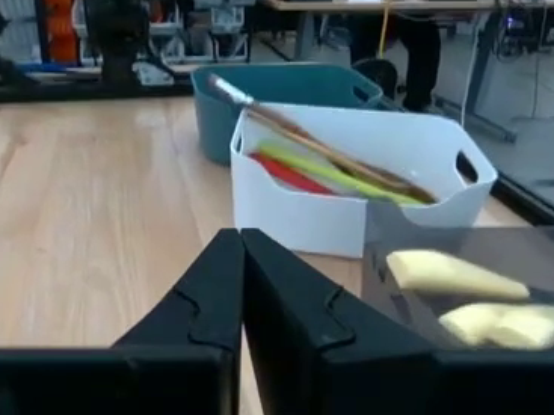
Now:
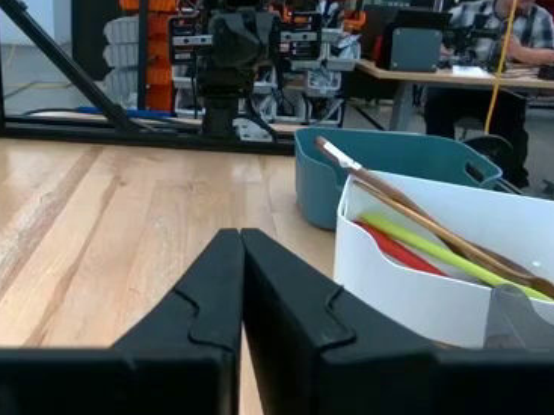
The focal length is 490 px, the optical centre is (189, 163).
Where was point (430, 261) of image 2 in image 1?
[319, 182]
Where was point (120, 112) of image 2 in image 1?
[12, 68]
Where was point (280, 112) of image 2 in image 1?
[188, 52]
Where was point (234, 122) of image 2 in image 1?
[134, 68]
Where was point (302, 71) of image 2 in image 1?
[206, 9]
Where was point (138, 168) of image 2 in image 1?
[38, 125]
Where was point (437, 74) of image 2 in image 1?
[334, 2]
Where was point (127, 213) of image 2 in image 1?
[29, 172]
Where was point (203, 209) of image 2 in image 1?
[108, 159]
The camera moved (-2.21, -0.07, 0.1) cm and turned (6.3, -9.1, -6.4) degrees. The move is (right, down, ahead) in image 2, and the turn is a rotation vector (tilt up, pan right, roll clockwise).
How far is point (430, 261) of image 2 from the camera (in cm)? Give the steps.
In image 1: (319, 182)
Lens distortion: small
With the camera's turn undone = (319, 182) rotated by (-6.3, 9.1, 6.4) degrees = (403, 259)
Shift in x = 403 - 430 = -27 px
Pixels from centre = 403 - 189 = 214 px
Depth = (focal length * move right - pixels from centre * move ahead) / shift = (490 * (-2.21) - 214 * 0.1) / (-27) = (-1082.9 - 21.4) / (-27) = -1104.3 / (-27) = 40.9 cm
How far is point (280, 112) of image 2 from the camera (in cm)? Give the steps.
In image 1: (188, 52)
Lens distortion: small
With the camera's turn undone = (188, 52) rotated by (-6.3, 9.1, 6.4) degrees = (275, 111)
Shift in x = 275 - 280 = -5 px, too small to triangulate
Depth by eye ~ 239.2 cm
